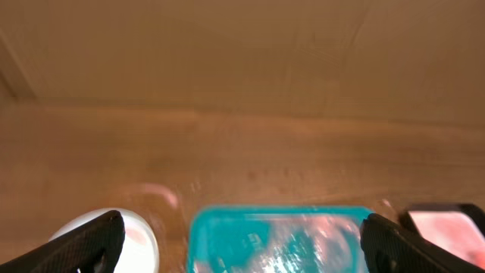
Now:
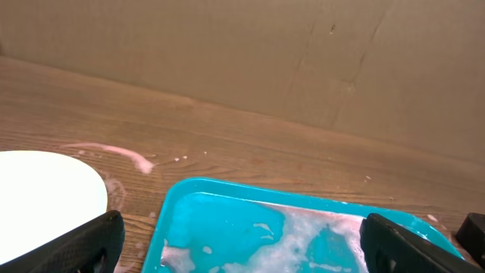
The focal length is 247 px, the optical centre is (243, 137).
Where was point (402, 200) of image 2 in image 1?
[367, 191]
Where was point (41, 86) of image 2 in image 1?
[78, 130]
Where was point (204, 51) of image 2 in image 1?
[199, 72]
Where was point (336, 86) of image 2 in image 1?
[323, 84]
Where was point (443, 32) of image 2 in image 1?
[426, 26]
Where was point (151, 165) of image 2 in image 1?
[176, 197]
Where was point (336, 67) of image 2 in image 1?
[320, 70]
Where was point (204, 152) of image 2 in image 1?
[212, 174]
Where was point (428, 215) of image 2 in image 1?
[384, 201]
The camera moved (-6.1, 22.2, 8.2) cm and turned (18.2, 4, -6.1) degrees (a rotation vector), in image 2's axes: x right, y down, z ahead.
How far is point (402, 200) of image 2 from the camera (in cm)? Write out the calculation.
In image 1: (367, 191)
Lens distortion: small
With the camera's turn undone = (367, 191) rotated by (-18.2, -4, 6.1) degrees = (350, 293)
Shift in y = 293 − 200 = 93 px
Pixels from centre = 293 − 137 = 156 px
Depth = (focal length × move down − pixels from centre × move ahead) / shift = (247 × 22.2 − 156 × 8.2) / 93 = (5483.4 − 1279.2) / 93 = 4204.2 / 93 = 45.2 cm
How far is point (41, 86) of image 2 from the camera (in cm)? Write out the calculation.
In image 1: (78, 130)
Lens distortion: small
With the camera's turn undone = (78, 130) rotated by (-18.2, -4, 6.1) degrees = (43, 192)
Shift in y = 192 − 86 = 106 px
Pixels from centre = 192 − 137 = 55 px
Depth = (focal length × move down − pixels from centre × move ahead) / shift = (247 × 22.2 − 55 × 8.2) / 106 = (5483.4 − 451) / 106 = 5032.4 / 106 = 47.5 cm
